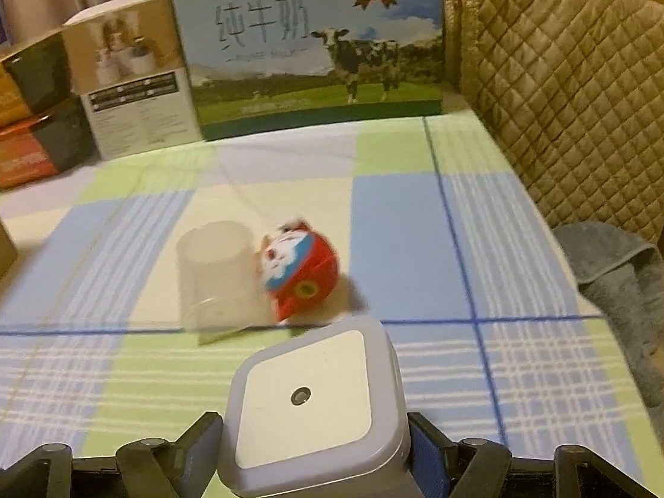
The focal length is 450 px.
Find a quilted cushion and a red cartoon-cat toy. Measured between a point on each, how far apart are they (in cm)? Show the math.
Quilted cushion: pixel (572, 97), depth ≈ 49.3 cm
Red cartoon-cat toy: pixel (299, 270), depth ≈ 24.2 cm
Gap across the image ≈ 45.8 cm
Depth gap = 49.3 - 24.2 = 25.1 cm
Distance = sqrt(gap across the image^2 + depth gap^2) = sqrt(45.8^2 + 25.1^2) = 52.2 cm
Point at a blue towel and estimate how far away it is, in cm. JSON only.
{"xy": [619, 270], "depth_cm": 55.2}
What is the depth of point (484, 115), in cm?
52.2
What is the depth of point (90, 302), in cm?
30.3
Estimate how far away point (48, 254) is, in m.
0.36
